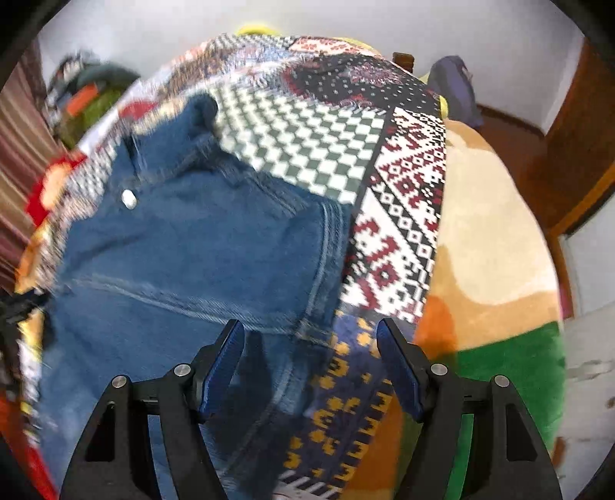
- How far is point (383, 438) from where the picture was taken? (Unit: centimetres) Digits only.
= 11.1
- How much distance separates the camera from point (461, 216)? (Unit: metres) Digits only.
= 0.167
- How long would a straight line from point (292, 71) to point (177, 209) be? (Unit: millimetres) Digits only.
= 281
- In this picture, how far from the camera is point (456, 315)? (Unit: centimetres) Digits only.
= 13.7
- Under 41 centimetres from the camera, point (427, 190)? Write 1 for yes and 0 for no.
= 1
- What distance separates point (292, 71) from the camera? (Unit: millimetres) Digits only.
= 287
